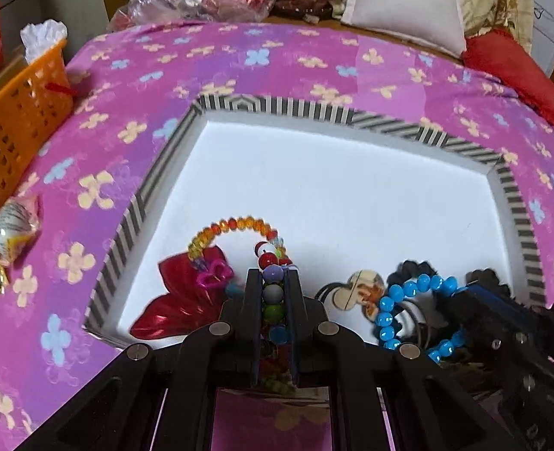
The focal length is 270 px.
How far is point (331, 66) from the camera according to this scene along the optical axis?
0.342 metres

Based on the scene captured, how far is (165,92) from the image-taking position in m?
0.302

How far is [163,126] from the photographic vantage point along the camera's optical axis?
0.264 meters

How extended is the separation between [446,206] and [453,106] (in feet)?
0.718

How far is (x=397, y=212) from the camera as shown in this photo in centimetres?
20.5

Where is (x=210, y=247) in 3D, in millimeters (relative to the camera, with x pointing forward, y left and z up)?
(175, 45, -15)

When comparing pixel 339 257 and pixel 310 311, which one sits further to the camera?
pixel 339 257

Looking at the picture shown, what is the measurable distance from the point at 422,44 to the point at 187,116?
72.7cm

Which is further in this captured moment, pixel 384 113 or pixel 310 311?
pixel 384 113

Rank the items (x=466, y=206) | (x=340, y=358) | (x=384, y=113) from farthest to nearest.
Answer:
1. (x=384, y=113)
2. (x=466, y=206)
3. (x=340, y=358)

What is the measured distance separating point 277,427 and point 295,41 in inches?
20.83

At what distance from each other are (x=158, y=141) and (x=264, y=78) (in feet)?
0.544

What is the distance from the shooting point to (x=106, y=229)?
0.195 m

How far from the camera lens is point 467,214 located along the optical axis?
20.6 cm

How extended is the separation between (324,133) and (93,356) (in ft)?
0.909

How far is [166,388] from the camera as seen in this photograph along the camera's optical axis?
66mm

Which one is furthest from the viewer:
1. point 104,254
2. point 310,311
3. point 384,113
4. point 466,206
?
point 384,113

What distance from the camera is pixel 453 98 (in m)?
0.310

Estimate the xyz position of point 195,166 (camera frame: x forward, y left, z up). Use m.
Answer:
(0.225, 0.073, 0.052)

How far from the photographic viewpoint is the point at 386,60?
0.365 metres

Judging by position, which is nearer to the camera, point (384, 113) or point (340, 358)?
point (340, 358)

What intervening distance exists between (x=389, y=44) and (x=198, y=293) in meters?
0.556

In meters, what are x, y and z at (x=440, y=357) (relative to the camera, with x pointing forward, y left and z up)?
(0.126, -0.101, -0.082)
